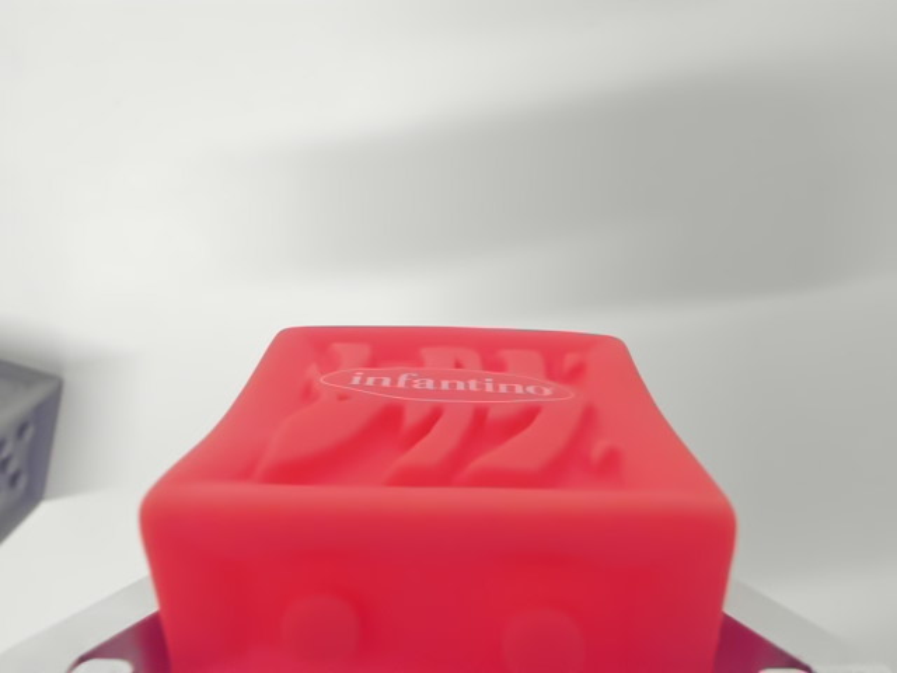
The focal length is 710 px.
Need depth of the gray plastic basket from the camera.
24.7 cm
